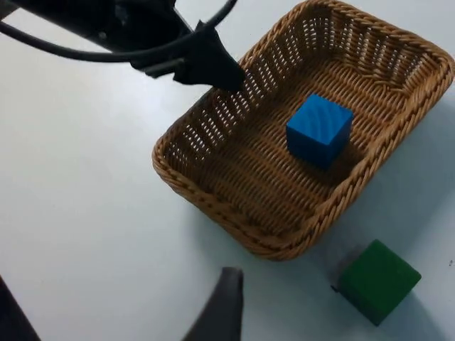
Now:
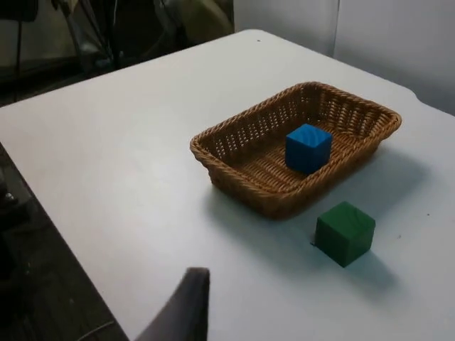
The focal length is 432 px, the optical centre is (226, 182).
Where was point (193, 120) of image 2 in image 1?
hidden
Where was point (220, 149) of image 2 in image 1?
[197, 143]
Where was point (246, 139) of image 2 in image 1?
[231, 116]
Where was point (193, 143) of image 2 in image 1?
[156, 156]
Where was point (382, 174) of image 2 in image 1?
[424, 146]
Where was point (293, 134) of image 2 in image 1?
[296, 118]
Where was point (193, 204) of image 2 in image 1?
[173, 232]
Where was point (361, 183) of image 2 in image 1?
[395, 167]
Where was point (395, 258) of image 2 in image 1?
[445, 302]
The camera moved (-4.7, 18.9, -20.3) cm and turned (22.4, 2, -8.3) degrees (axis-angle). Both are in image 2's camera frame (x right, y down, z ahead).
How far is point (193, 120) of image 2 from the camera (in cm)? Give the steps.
In image 1: hidden, so can't triangulate
Depth ~ 80.6 cm
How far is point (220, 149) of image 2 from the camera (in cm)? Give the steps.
In image 1: (197, 143)
Lens distortion: small
With the camera's turn undone = (197, 143) rotated by (-22.4, -2, 8.3) degrees = (174, 310)
Parallax in y = 310 - 149 = 161 px
Pixels from centre = 310 - 182 = 128 px
Depth = (focal length * move down - pixels from centre * move ahead) / parallax = (432 * 18.9 - 128 * (-20.3)) / 161 = (8164.8 - (-2598.4)) / 161 = 10763.2 / 161 = 66.9 cm
